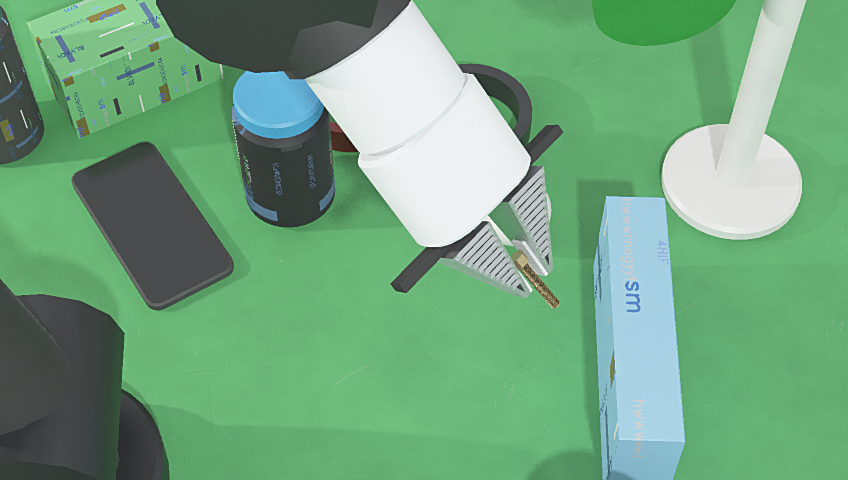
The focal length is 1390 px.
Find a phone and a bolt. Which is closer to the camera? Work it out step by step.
Phone: pixel (152, 225), depth: about 104.4 cm
Bolt: pixel (532, 276), depth: about 76.0 cm
Compare the depths: 76.0 < 104.4
Closer to the camera: bolt
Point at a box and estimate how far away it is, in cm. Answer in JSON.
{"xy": [637, 343], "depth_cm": 89.2}
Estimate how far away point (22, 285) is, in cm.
102.3
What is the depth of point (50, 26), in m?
1.078
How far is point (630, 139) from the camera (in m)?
1.104
